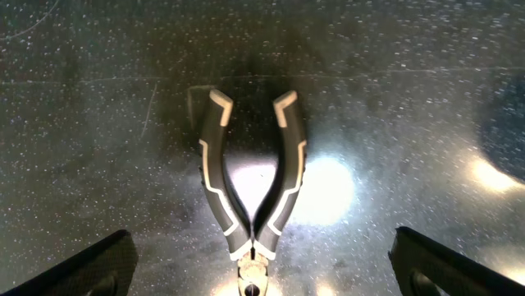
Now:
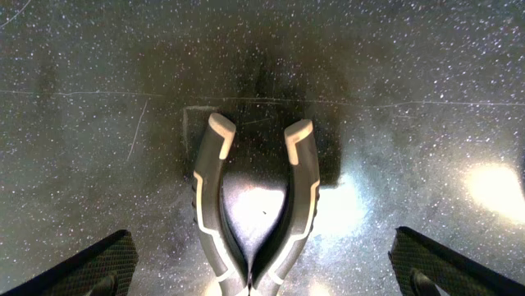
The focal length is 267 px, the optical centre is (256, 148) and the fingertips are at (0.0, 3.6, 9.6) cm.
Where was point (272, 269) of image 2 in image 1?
[271, 221]
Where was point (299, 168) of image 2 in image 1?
[288, 129]
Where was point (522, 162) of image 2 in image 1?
[475, 118]
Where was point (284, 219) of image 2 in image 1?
[278, 179]
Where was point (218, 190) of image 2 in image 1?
[221, 153]
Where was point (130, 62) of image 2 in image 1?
[140, 51]
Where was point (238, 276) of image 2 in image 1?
[242, 230]
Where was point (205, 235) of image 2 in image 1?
[212, 194]
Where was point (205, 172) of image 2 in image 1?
[209, 138]
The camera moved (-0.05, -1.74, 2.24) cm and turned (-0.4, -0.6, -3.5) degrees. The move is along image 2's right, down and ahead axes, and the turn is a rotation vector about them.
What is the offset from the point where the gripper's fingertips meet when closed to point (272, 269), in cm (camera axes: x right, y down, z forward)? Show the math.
Same point in image 1: (271, 221)
Lens distortion: small
With the camera's turn undone = (271, 221) rotated by (0.4, 0.6, 3.5) degrees = (269, 220)
Shift in y = 220 - 269 = -49 px
Pixels from centre = 220 - 148 = 72 px
Depth = (focal length * move down - pixels from centre * move ahead) / shift = (267 * (-1.74) - 72 * 2.24) / (-49) = (-464.58 - 161.28) / (-49) = -625.86 / (-49) = 12.8 cm
Right of the camera = (x - centre x) * depth / focal length = (272 - 256) * 12.8 / 267 = 0.8 cm
Down from the camera = (y - centre y) * depth / focal length = (269 - 148) * 12.8 / 267 = 5.8 cm
Offset = (right, down, depth) - fingertips = (0.8, 5.8, 12.8) - (0.0, 3.6, 9.6) = (0.8, 2.2, 3.2) cm
Between the fingers? no
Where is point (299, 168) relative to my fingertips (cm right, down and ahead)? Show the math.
Same point in image 1: (288, 129)
Lens distortion: small
With the camera's turn undone = (288, 129) rotated by (0.4, 0.6, 3.5) degrees = (292, 129)
Shift in y = 129 - 168 = -39 px
Pixels from centre = 129 - 148 = -19 px
Depth = (focal length * move down - pixels from centre * move ahead) / shift = (267 * (-1.74) - (-19) * 2.24) / (-39) = (-464.58 - (-42.56)) / (-39) = -422.02 / (-39) = 10.8 cm
Right of the camera = (x - centre x) * depth / focal length = (299 - 256) * 10.8 / 267 = 1.7 cm
Down from the camera = (y - centre y) * depth / focal length = (168 - 148) * 10.8 / 267 = 0.8 cm
Offset = (right, down, depth) - fingertips = (1.7, 0.8, 10.8) - (0.0, 3.6, 9.6) = (1.7, -2.8, 1.2) cm
Between the fingers? no
